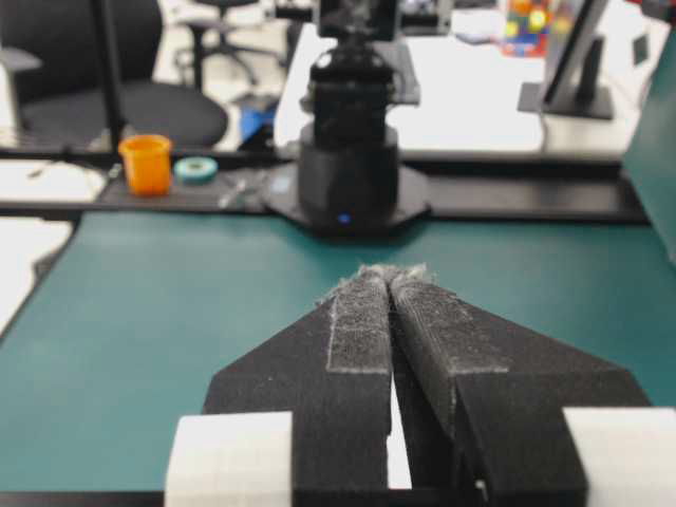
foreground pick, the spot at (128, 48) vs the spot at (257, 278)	The spot at (257, 278).
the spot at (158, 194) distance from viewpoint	832 mm.
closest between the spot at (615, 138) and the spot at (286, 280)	The spot at (286, 280).
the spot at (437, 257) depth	747 mm.
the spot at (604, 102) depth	1256 mm.
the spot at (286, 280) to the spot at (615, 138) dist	688 mm.
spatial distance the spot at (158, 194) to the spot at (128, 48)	1291 mm.
